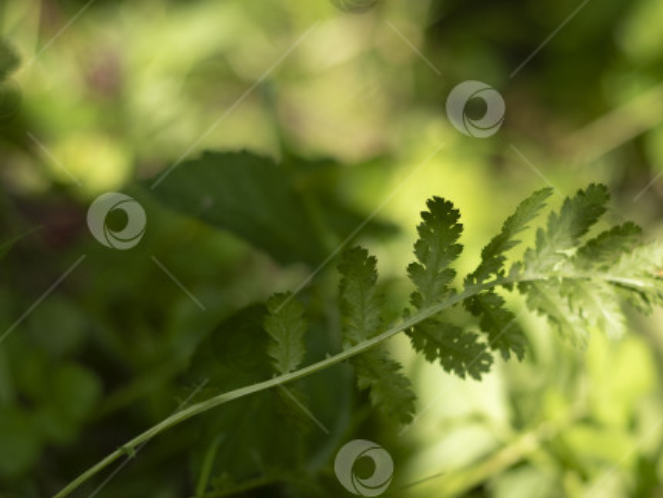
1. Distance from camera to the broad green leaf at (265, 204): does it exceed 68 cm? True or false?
false
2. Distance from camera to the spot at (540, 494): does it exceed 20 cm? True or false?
true
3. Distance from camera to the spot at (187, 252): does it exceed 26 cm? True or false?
true
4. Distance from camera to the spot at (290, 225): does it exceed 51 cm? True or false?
false
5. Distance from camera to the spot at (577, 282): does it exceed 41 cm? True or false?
false
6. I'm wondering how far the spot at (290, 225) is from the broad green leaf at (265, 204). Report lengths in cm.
1.0 cm or so.
